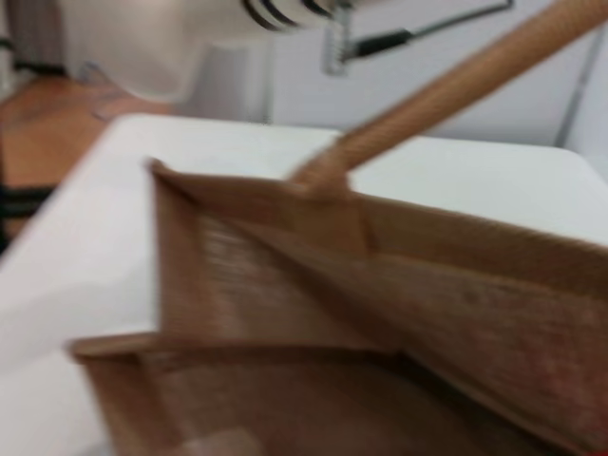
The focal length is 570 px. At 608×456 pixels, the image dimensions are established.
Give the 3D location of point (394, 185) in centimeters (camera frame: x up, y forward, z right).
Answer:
(4.5, 59.9, 8.8)

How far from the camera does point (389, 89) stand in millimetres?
719

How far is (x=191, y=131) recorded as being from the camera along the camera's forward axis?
0.66 m

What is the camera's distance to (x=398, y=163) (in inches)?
25.44

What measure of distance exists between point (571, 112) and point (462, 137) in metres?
0.14

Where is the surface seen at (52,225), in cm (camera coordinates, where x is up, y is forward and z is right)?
(0.3, 46.2, -20.5)

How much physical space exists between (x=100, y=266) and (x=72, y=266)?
0.061 ft

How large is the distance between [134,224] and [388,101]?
1.254ft

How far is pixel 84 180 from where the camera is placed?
53.0 centimetres

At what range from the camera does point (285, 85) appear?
714 mm

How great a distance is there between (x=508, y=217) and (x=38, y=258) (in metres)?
0.42

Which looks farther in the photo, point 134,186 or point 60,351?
point 134,186

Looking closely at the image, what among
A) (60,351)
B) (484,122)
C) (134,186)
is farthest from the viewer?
(484,122)

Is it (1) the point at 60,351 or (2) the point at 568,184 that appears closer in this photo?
(1) the point at 60,351

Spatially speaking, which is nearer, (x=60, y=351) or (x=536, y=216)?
(x=60, y=351)

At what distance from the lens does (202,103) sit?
0.73 meters

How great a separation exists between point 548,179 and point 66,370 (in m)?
0.53

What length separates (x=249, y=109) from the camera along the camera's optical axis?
0.73 m

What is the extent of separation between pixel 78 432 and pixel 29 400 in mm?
37

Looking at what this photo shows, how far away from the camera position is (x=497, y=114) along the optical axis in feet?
2.44

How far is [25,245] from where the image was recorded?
0.43 m

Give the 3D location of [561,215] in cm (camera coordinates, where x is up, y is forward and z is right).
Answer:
(1.4, 57.8, 25.0)

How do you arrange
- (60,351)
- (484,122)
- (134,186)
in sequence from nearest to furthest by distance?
1. (60,351)
2. (134,186)
3. (484,122)
